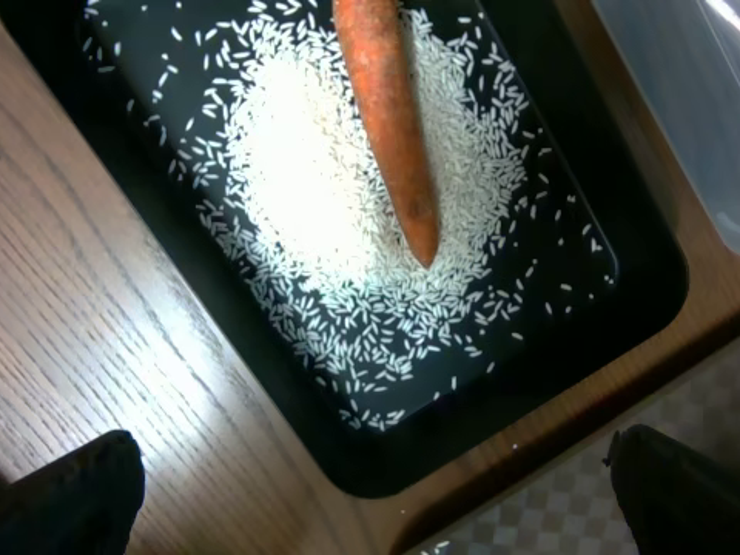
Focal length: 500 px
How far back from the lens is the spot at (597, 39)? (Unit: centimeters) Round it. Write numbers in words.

Twenty-four centimetres

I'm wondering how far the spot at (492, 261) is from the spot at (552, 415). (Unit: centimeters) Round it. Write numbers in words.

Nine centimetres

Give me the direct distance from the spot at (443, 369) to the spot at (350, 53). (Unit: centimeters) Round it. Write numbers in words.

Sixteen centimetres

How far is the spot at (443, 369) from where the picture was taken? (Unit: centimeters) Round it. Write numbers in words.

Twenty-six centimetres

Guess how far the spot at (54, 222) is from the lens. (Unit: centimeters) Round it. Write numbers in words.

Twenty-four centimetres

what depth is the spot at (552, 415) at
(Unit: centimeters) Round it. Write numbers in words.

Twenty-seven centimetres

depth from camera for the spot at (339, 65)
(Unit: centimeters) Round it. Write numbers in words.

Twenty-three centimetres

